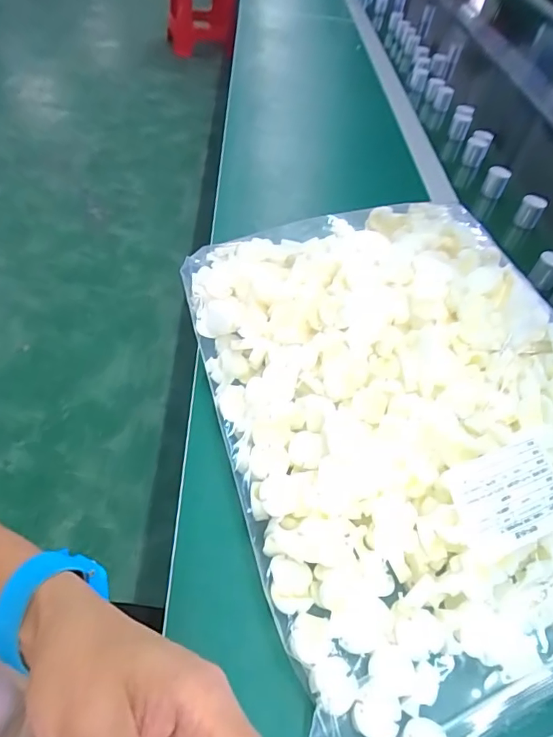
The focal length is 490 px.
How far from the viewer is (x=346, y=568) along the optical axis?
0.306 m

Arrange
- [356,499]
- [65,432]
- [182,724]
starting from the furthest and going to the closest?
1. [65,432]
2. [356,499]
3. [182,724]

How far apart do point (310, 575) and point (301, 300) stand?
220 mm

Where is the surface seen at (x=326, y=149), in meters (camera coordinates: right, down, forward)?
(0.083, -0.363, 0.804)

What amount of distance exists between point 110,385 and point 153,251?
64.3 cm

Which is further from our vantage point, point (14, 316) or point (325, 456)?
point (14, 316)

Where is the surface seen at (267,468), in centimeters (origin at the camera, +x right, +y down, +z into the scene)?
(-0.7, 7.0, 33.7)

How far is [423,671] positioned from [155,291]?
5.062 feet

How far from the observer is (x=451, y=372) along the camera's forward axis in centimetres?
39.0

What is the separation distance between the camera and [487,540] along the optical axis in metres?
0.298

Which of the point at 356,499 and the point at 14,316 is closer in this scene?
the point at 356,499

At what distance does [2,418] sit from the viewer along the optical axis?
4.275 feet

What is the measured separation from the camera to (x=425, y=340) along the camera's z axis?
39.0 centimetres

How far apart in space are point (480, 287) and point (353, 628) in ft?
0.901

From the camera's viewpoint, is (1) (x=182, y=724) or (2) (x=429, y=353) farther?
(2) (x=429, y=353)

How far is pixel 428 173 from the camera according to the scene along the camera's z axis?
0.882 meters

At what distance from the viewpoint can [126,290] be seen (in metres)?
1.689

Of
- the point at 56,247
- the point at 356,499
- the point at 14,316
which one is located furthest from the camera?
the point at 56,247

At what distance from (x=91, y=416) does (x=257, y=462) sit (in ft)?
3.567

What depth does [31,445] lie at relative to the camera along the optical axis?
4.147ft

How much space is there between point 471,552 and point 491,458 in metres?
0.060

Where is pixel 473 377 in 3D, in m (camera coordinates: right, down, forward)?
(0.158, 0.007, 0.391)

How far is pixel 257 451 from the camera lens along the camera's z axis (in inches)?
13.71
